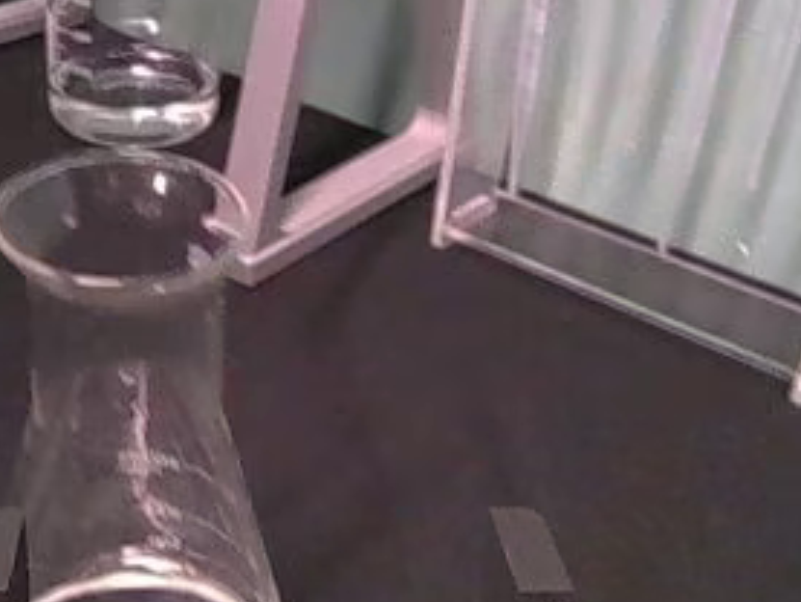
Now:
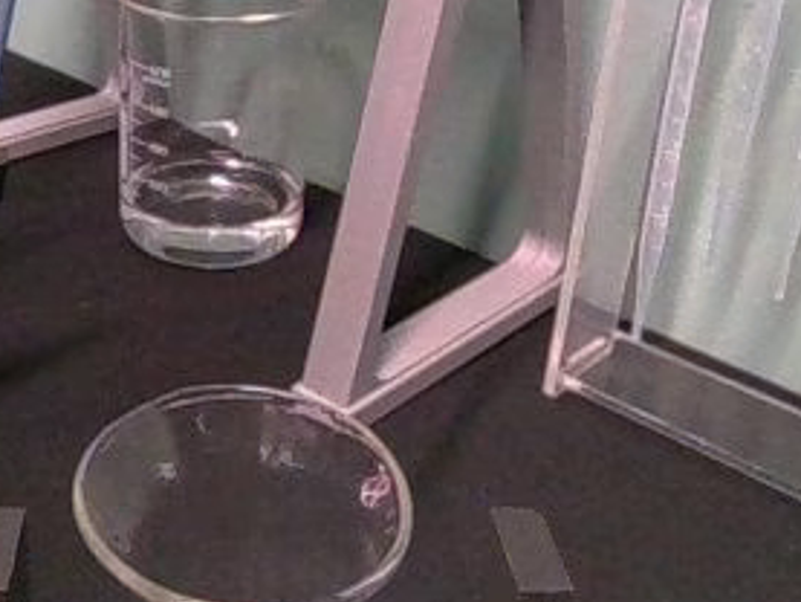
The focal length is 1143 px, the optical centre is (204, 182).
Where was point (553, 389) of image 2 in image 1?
[440, 240]
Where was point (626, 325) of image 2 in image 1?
[504, 184]
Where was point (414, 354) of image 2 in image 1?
[316, 210]
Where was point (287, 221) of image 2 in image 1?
[204, 106]
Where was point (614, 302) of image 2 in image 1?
[495, 166]
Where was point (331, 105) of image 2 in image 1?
[243, 0]
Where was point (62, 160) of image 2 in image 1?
out of view
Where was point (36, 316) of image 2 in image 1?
out of view
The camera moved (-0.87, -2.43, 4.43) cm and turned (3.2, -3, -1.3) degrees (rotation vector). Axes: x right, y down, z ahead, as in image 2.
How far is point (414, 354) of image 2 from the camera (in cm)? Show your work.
In image 1: (316, 210)
Lens distortion: small
Without the rotation = (316, 210) rotated by (-3.2, 3, 1.3) degrees = (376, 278)
Parallax in y = 278 - 354 = -76 px
Pixels from centre = 278 - 182 = 96 px
Depth = (focal length * move down - pixels from centre * move ahead) / parallax = (1143 * (-2.43) - 96 * 4.43) / (-76) = (-2777.49 - 425.28) / (-76) = -3202.77 / (-76) = 42.1 cm
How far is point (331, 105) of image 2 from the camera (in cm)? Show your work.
In image 1: (243, 0)
Lens distortion: small
Without the rotation = (243, 0) rotated by (-3.2, 3, 1.3) degrees = (306, 66)
Parallax in y = 66 - 105 = -39 px
Pixels from centre = 66 - 182 = -116 px
Depth = (focal length * move down - pixels from centre * move ahead) / parallax = (1143 * (-2.43) - (-116) * 4.43) / (-39) = (-2777.49 - (-513.88)) / (-39) = -2263.61 / (-39) = 58.0 cm
